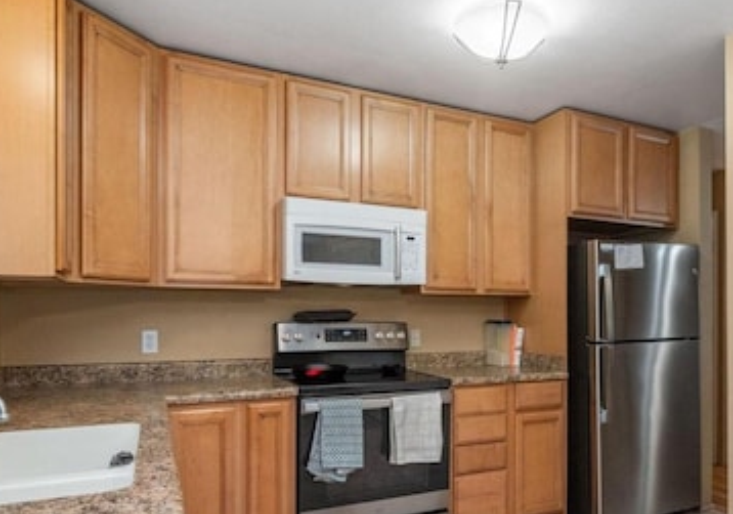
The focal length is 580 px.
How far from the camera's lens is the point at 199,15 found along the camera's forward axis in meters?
2.58

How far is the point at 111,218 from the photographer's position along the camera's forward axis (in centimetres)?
255

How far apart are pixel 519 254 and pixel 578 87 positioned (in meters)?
0.97

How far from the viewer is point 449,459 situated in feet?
9.20

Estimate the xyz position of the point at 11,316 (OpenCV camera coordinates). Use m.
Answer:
(-1.53, 0.29, 2.83)

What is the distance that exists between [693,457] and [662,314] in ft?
2.94

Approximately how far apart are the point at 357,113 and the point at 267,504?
195cm

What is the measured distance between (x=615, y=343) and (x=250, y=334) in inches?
77.1

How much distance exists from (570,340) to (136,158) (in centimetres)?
231

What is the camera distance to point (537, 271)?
11.1 ft

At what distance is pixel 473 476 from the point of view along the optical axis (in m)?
2.86

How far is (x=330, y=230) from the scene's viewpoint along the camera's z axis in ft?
9.64

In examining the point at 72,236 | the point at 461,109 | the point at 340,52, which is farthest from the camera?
the point at 461,109

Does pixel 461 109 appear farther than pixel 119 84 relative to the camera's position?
Yes

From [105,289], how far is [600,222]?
2.74m

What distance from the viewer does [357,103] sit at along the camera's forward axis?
315 cm

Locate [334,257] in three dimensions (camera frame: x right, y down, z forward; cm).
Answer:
(-14, 1, 293)

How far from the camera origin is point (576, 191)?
3211mm

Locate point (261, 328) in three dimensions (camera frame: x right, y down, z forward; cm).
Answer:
(-54, 40, 319)

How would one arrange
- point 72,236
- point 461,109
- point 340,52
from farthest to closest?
point 461,109 > point 340,52 > point 72,236

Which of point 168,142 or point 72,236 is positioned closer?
point 72,236

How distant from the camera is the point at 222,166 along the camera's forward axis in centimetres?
290

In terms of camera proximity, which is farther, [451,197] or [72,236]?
[451,197]
